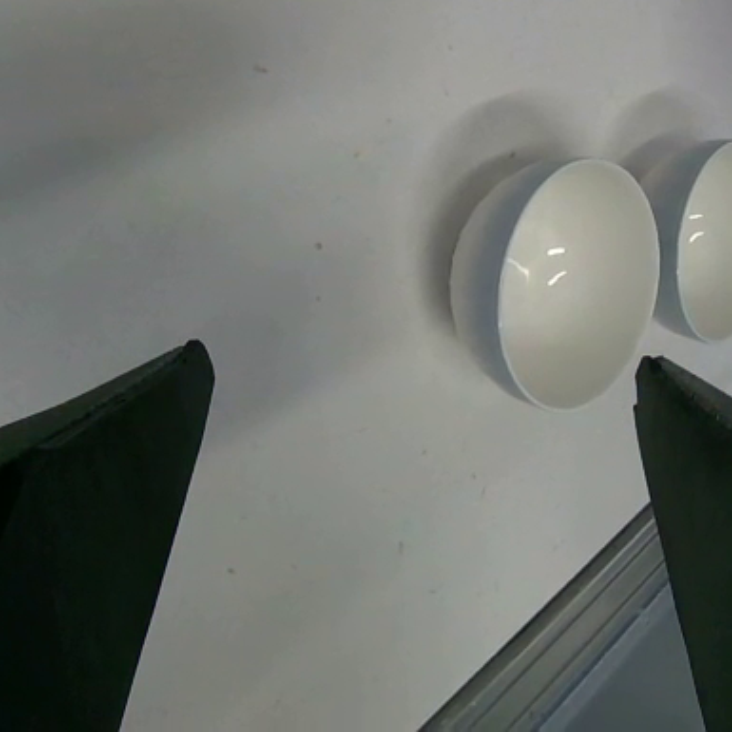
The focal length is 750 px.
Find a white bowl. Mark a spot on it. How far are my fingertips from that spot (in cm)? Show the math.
Where the fingertips would meet: pixel (420, 369), depth ≈ 14.9 cm
White bowl: pixel (556, 257), depth ≈ 40.7 cm
Forward = object depth - fingertip depth = 40.7 - 14.9 = 25.8 cm
Right of the fingertips ≈ 6.4 cm
Down from the fingertips ≈ -3.0 cm
Distance = √(forward² + right² + down²) = √(25.8² + 6.4² + (-3.0)²) = 26.8 cm
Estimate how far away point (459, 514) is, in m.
0.40
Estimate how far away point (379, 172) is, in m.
0.33
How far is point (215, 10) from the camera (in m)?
0.27
